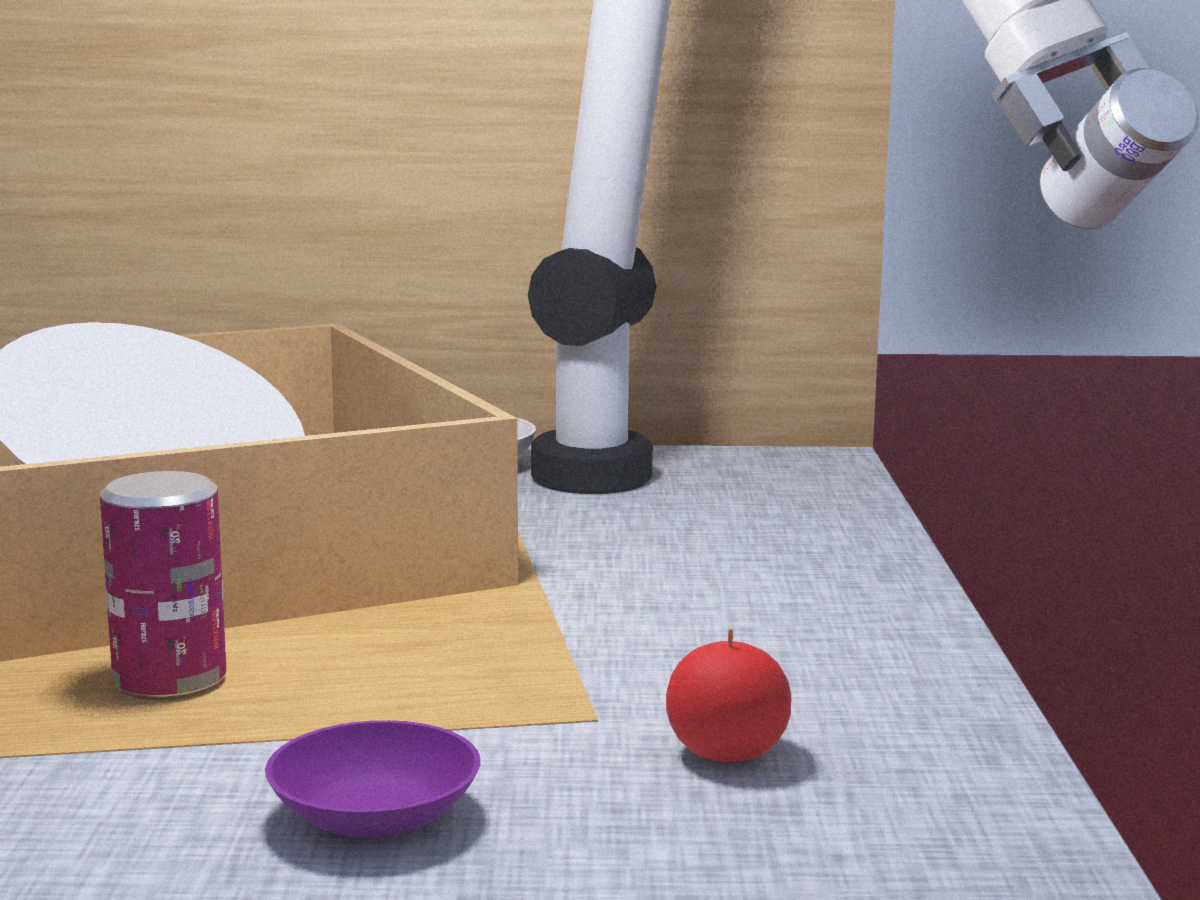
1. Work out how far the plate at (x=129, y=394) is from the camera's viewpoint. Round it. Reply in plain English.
The photo places the plate at (x=129, y=394) at a depth of 126 centimeters.
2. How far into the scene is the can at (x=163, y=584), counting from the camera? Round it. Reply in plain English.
The can at (x=163, y=584) lies at roughly 96 centimeters from the camera.
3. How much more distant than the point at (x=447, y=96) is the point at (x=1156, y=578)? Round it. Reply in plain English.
Measured from the camera, the point at (x=1156, y=578) sits behind the point at (x=447, y=96) by 186 centimeters.
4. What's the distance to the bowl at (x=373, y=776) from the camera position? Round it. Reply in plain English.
The camera is separated from the bowl at (x=373, y=776) by 87 centimeters.
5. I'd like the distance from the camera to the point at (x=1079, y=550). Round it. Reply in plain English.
The estimated depth of the point at (x=1079, y=550) from the camera is 359 centimeters.
